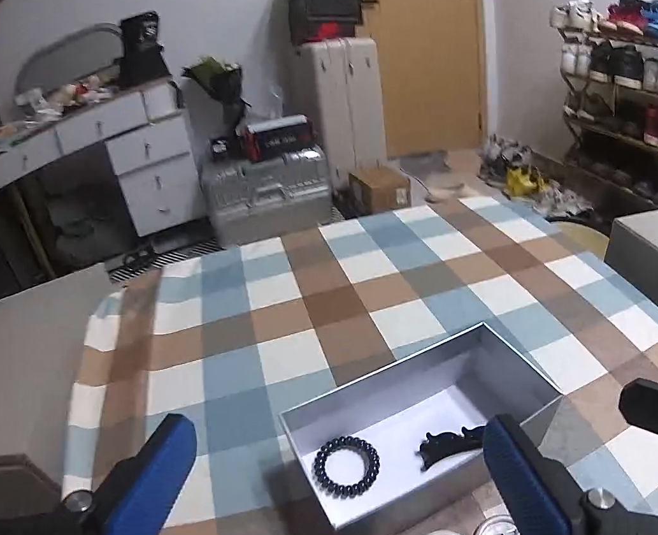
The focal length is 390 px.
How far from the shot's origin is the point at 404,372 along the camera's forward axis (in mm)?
288

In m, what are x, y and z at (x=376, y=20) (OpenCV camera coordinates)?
(0.243, -1.367, 1.833)

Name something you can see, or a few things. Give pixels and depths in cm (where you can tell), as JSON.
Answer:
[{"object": "checked tablecloth", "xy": [327, 289], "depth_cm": 48.2}, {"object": "shoe rack", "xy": [639, 91], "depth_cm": 99.2}, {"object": "black coil hair tie", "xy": [347, 465]}, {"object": "grey open box", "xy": [397, 512], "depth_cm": 19.7}]

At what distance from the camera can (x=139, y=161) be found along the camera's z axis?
1.439m

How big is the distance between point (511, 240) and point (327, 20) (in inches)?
55.10

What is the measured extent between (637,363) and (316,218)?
4.234ft

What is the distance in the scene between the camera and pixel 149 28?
1234 millimetres

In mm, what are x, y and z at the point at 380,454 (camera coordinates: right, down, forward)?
(40, 145, 279)

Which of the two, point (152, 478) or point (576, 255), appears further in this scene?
point (576, 255)

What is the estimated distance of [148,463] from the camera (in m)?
0.079

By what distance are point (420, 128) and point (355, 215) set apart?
0.942 metres

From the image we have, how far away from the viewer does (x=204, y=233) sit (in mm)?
1693

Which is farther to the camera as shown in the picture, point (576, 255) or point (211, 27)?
point (211, 27)

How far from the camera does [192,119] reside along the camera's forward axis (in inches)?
70.27

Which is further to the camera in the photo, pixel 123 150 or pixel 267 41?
pixel 267 41

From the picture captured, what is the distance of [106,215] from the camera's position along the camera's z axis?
165.1 centimetres

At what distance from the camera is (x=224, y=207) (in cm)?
140.9

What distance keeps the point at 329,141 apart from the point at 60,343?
4.558ft
